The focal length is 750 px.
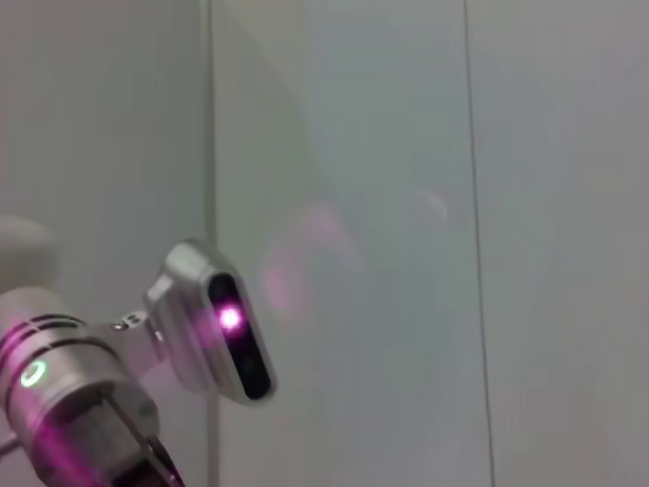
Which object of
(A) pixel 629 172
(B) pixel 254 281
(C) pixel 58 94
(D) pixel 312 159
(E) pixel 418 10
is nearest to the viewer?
(A) pixel 629 172

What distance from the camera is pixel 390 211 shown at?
2.679ft

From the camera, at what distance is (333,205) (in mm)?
947

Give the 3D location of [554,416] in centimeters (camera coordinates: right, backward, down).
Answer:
(18.0, -58.7, 13.6)

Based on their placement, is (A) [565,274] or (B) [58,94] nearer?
(A) [565,274]

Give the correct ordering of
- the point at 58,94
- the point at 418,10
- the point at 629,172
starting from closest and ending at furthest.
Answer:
the point at 629,172 → the point at 418,10 → the point at 58,94

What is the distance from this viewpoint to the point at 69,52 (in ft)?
4.748

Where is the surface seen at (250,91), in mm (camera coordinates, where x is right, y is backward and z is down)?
(-121, -1237, -250)

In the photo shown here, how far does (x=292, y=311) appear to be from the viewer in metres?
1.068

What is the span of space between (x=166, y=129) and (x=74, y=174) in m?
0.191

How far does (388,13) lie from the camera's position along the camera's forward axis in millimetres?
820

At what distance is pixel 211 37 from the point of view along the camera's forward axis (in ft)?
4.750

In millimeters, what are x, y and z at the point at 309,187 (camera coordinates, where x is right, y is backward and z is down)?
(-21, -1017, -76)

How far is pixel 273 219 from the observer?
1.142 m

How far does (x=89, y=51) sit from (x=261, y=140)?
48.5cm

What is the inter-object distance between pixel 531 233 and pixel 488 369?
13.2 centimetres

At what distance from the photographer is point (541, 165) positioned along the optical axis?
60.1cm

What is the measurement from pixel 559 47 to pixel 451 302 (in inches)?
9.89

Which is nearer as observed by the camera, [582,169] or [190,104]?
[582,169]

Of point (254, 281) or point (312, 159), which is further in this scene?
point (254, 281)

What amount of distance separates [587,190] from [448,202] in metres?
0.175

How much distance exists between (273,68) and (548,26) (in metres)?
0.604

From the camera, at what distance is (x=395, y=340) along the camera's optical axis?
80.5 centimetres
